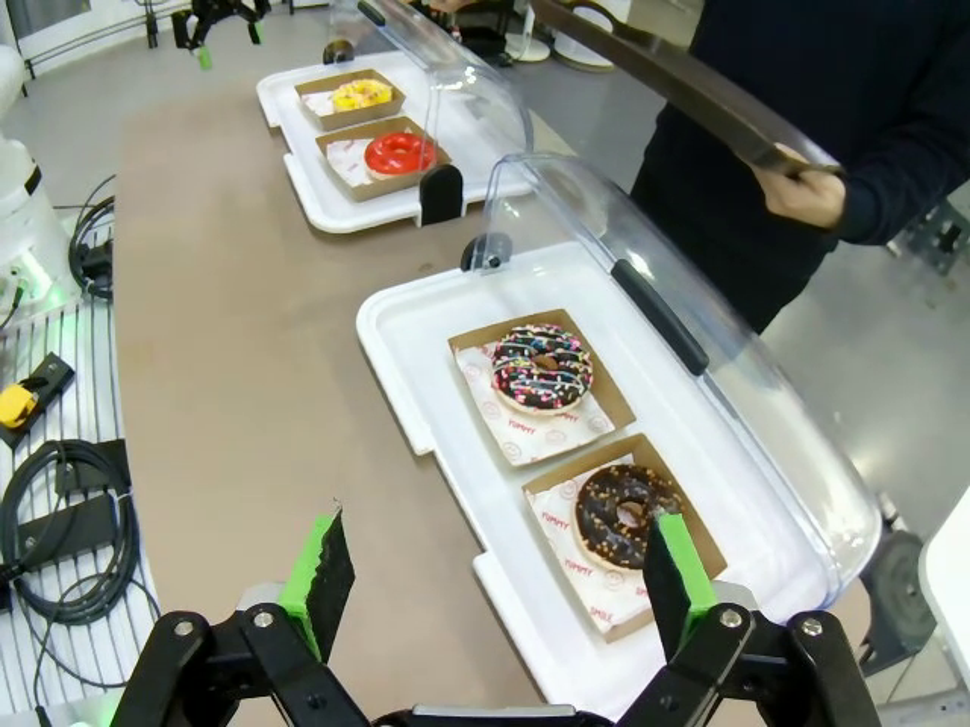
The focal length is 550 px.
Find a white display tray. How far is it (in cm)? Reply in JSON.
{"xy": [409, 321], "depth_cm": 53.9}
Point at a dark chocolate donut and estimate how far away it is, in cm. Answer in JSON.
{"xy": [628, 485], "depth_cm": 44.5}
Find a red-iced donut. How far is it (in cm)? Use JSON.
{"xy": [399, 152], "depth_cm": 66.7}
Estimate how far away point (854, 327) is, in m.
2.034
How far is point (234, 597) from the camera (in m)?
0.383
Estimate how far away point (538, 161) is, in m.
0.444
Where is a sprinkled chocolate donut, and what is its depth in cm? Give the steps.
Location: (540, 362)
Edges: (493, 368), (591, 368)
Span in the image = 591 - 493 = 98 px
True span ~ 9.1 cm
Depth = focal length * true span / span in the image = 550 * 9.1 / 98 = 51.1 cm
